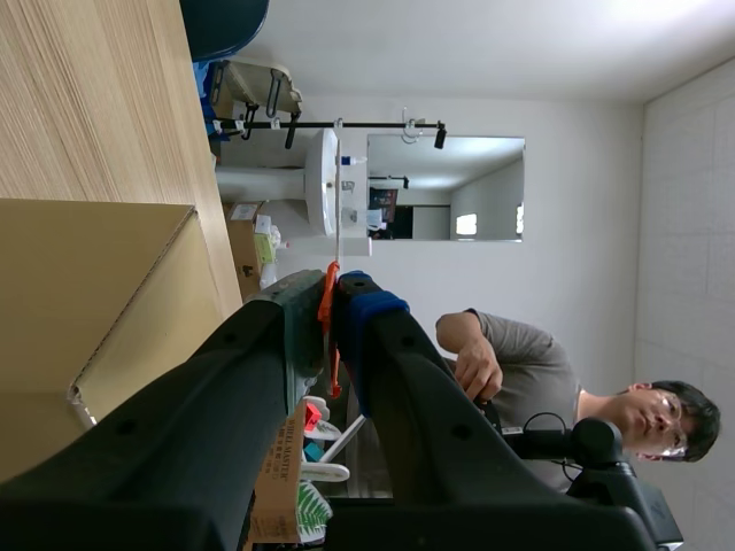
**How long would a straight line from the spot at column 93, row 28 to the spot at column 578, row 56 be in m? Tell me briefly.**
Roughly 2.06 m.

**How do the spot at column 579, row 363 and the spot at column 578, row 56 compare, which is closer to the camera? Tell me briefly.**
The nearer one is the spot at column 578, row 56.

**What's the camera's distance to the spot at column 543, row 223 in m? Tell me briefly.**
I'd estimate 2.46 m.

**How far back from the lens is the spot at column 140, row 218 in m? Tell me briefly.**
Estimated at 0.18 m.

